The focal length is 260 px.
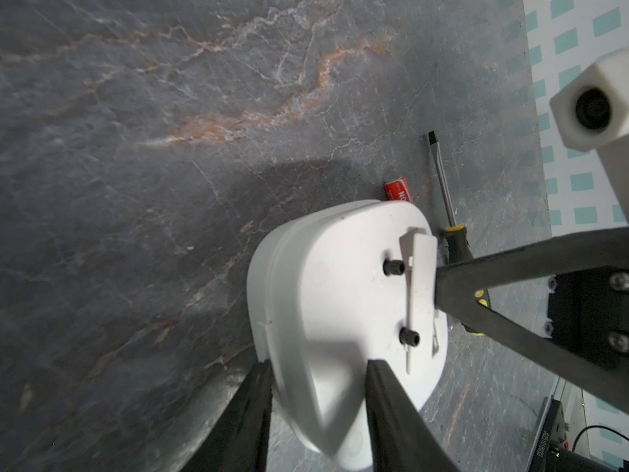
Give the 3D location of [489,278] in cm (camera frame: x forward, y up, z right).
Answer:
(12.5, -1.9, 8.3)

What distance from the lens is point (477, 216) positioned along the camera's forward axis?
0.876 feet

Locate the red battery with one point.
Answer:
(397,190)

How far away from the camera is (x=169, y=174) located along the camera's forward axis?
95 millimetres

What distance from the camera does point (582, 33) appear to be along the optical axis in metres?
0.44

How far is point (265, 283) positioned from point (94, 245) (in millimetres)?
54

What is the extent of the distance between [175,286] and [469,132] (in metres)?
0.29

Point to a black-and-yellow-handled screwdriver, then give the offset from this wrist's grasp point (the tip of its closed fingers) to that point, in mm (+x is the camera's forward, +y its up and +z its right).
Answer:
(442,183), offset (117, 88, 104)

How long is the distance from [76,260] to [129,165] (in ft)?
0.10

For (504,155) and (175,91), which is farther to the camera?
(504,155)

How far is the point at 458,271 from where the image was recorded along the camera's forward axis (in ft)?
0.43

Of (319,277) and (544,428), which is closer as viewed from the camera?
(319,277)

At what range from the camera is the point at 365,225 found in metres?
0.10

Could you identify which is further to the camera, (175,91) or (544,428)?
(544,428)

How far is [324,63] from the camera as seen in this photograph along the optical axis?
0.14 meters

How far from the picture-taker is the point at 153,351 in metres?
0.09

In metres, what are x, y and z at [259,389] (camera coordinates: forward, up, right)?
(0.081, -0.043, -0.017)

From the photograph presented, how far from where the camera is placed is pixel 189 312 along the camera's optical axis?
0.10m

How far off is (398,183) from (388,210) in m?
0.06
